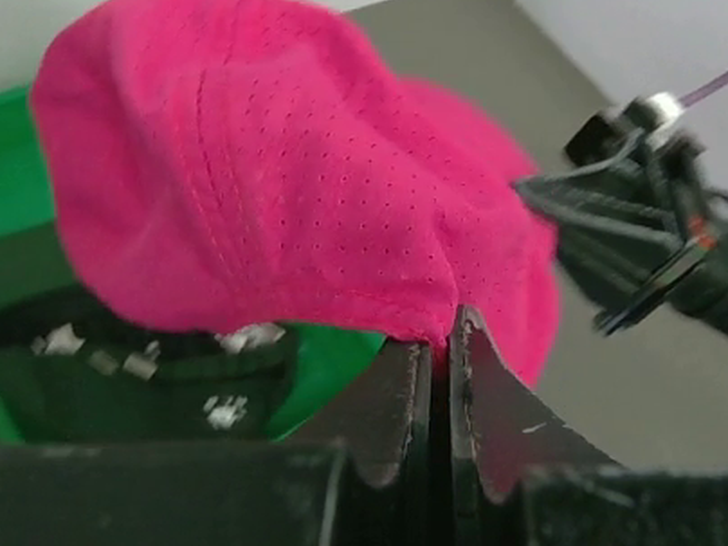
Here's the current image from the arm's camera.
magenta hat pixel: column 285, row 188
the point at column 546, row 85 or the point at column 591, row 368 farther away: the point at column 546, row 85
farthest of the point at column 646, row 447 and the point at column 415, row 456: the point at column 646, row 447
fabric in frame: yes
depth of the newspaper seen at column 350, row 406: newspaper not visible
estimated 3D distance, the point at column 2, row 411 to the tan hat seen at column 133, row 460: can't see any tan hat
